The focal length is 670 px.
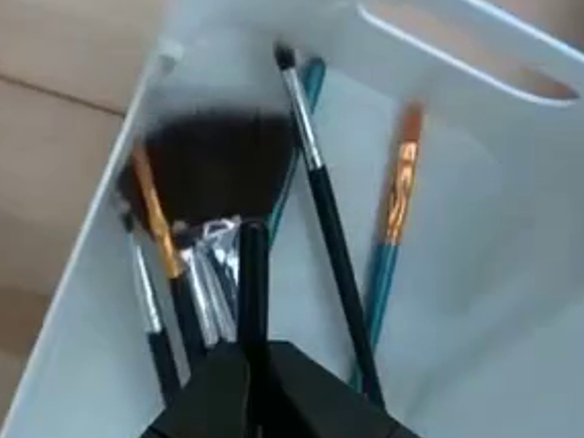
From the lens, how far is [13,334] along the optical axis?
20.4 cm

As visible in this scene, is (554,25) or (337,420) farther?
(554,25)

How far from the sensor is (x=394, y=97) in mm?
220

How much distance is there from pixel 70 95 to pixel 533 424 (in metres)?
0.165

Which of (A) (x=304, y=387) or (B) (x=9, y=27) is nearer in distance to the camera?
(A) (x=304, y=387)

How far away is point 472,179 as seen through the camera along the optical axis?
23.1 centimetres

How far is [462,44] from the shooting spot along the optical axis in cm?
22.7

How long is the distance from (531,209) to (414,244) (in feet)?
0.124

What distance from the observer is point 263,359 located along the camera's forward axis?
0.319ft

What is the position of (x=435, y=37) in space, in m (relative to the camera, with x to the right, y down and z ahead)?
(0.045, -0.057, 0.225)

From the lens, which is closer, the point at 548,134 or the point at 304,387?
the point at 304,387

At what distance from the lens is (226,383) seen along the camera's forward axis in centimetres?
8.5

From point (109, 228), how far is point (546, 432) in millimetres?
139

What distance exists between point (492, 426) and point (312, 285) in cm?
6.9

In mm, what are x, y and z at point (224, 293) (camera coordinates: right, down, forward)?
(-21, 23, 203)

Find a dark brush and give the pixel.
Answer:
[253,416]

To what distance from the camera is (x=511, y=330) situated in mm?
215

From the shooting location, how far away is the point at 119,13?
20.1cm
